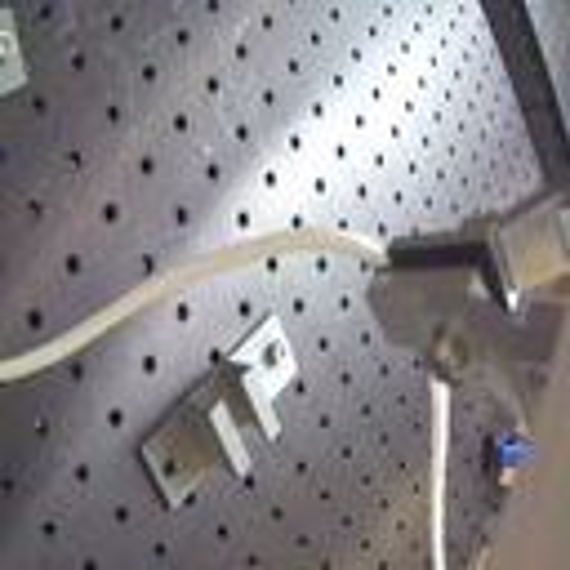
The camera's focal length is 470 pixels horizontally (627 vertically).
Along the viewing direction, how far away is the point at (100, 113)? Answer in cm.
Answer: Approximately 19.0 centimetres.
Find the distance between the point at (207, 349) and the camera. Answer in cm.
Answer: Approximately 22.2 centimetres.
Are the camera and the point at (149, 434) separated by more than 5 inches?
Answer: Yes.
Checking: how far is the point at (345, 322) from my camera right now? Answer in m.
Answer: Approximately 0.275 metres.
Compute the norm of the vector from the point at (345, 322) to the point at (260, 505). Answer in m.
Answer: Approximately 0.093 metres.
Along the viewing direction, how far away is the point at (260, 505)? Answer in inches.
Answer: Approximately 9.4 inches.
